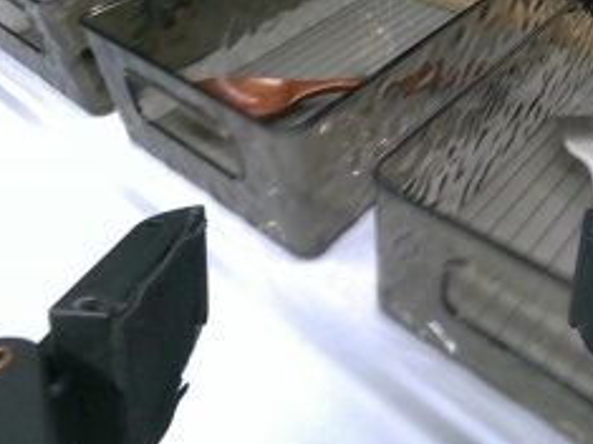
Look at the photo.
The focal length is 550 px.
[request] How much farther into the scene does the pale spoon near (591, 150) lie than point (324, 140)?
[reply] 6.5 cm
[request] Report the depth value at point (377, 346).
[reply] 21.9 cm
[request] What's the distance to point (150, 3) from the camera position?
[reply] 30.0 cm
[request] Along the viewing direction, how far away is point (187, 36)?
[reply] 32.8 cm
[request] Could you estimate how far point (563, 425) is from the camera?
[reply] 18.0 cm
